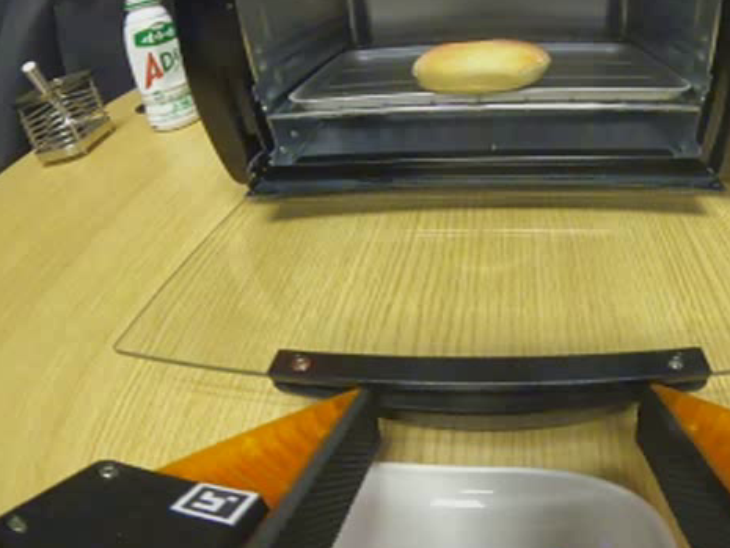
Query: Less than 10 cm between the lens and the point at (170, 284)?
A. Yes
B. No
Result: B.
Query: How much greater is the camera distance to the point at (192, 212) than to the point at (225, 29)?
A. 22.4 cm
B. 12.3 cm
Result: B.
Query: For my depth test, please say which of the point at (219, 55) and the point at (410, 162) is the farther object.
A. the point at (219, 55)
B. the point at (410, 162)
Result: B.
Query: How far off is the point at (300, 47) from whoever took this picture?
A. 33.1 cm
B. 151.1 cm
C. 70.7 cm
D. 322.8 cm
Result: A.
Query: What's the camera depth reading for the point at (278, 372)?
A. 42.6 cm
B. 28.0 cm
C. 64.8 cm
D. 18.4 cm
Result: D.
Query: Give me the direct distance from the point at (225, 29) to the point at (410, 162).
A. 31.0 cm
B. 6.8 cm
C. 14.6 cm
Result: C.
